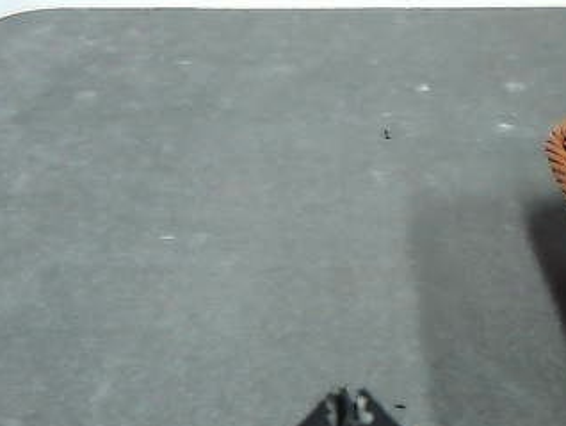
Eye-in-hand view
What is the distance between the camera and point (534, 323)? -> 33.5 centimetres
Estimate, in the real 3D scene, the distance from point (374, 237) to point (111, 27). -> 42.0 centimetres
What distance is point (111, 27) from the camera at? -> 73.1 centimetres
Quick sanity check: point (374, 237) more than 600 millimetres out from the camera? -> no
